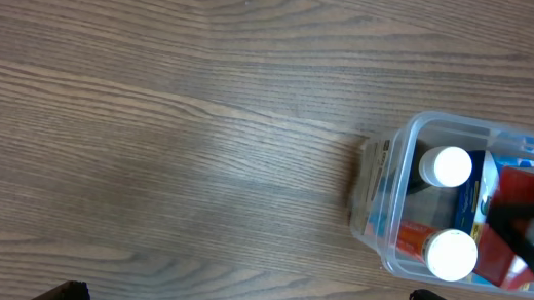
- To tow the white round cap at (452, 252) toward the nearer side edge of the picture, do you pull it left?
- No.
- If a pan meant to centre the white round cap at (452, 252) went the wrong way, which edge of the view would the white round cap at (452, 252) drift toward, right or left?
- Right.
